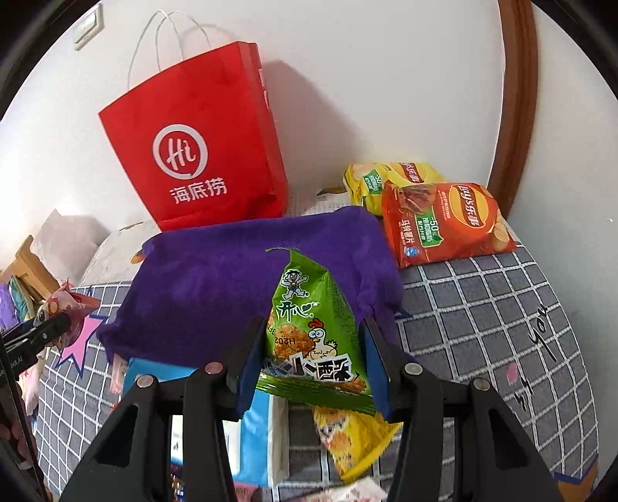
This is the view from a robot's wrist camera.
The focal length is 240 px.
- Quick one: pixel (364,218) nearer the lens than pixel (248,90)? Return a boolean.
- false
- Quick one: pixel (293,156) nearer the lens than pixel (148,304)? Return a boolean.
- false
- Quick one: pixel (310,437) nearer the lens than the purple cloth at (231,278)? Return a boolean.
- true
